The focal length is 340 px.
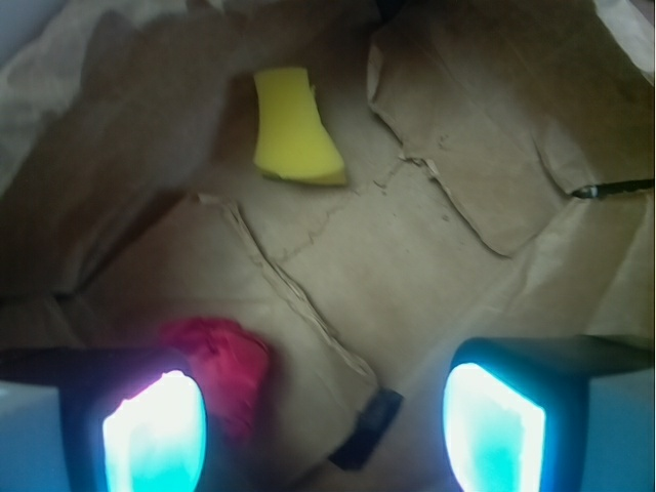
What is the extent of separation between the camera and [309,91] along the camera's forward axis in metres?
0.173

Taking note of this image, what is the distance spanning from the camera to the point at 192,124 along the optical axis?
0.187 meters

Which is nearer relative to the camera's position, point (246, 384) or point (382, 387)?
point (246, 384)

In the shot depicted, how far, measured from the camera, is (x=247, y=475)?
18.8 centimetres

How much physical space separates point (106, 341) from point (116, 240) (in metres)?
0.060

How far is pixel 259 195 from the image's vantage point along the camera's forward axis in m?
0.209

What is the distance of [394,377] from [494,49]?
0.655ft

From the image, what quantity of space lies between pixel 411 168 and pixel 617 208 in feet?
0.376

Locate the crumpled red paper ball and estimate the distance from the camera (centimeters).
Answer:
(221, 359), 15.7 centimeters

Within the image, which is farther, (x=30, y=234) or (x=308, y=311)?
(x=308, y=311)

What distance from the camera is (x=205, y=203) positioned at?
0.199 meters

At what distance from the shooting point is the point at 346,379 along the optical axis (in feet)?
0.622

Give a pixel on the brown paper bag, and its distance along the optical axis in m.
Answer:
(462, 134), 0.207 m

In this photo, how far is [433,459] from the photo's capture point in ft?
0.628

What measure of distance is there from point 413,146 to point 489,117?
5.1cm

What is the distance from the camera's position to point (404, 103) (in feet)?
0.671

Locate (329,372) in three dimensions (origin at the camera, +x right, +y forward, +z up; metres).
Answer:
(0.010, 0.193, -0.070)

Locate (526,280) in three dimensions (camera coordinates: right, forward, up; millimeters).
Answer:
(129, 197, -18)
